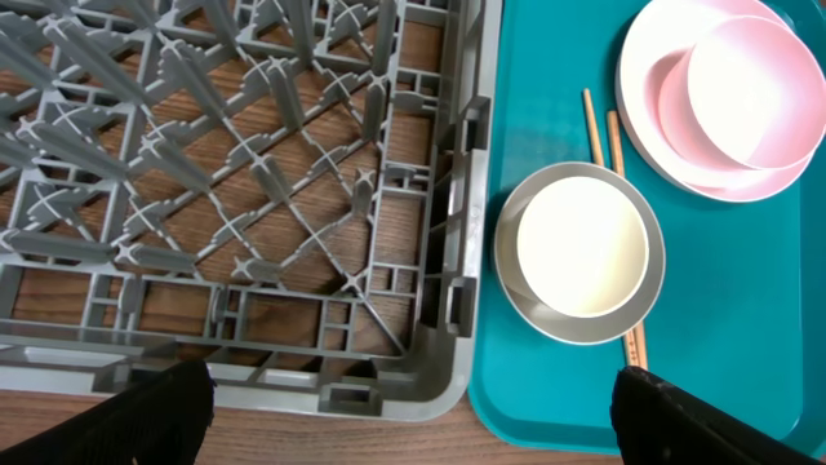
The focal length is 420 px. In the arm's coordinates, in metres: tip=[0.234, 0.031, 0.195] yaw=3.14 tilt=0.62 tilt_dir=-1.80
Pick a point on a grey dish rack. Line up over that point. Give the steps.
Grey dish rack: pixel (387, 375)
Where the gripper would land: (367, 323)
Gap right in the picture ≈ 0.010 m
Gap up in the picture ≈ -0.026 m
Picture right, in the arm's axes = (cos(yaw), sin(yaw)) = (cos(3.14), sin(3.14)) = (-1.000, 0.002)
Picture up, in the arm's axes = (-sin(yaw), cos(yaw)) = (-0.002, -1.000)
Move = gap right × picture right + gap up × picture up = 0.010 × (-1.000, 0.002) + (-0.026) × (-0.002, -1.000) = (-0.010, 0.026) m
Target = tip + move = (0.234, 0.031) + (-0.010, 0.026) = (0.224, 0.057) m
Length of the move = √((-0.010)² + 0.026²) = 0.028 m
Lined up before moving (within 0.02 m)? 0.028 ≥ 0.02, so no
